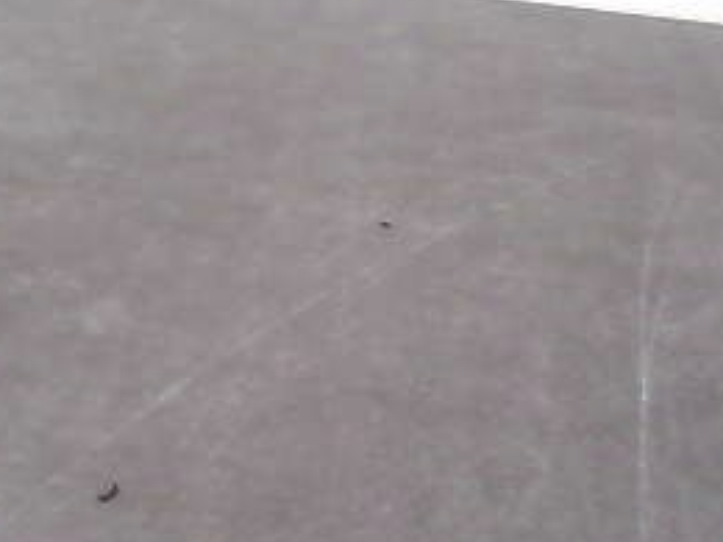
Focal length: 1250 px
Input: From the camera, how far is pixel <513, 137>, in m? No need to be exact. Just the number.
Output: 0.54
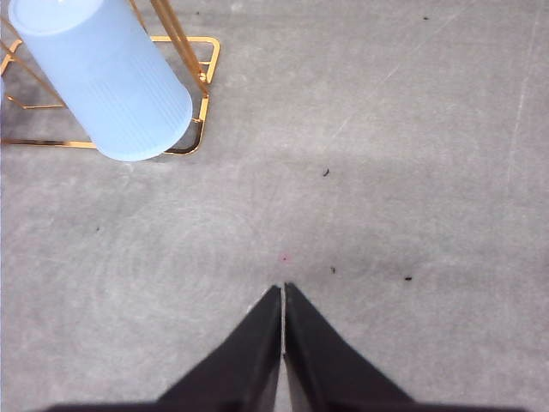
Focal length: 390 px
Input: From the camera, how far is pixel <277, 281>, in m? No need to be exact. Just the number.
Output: 0.29
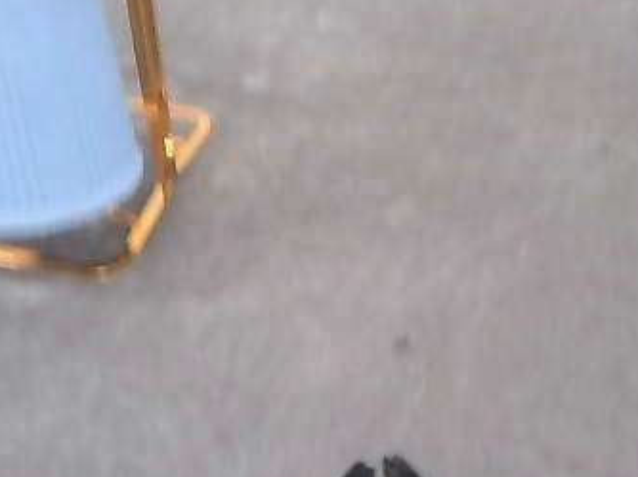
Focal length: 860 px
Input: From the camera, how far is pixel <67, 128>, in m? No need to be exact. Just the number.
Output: 0.29
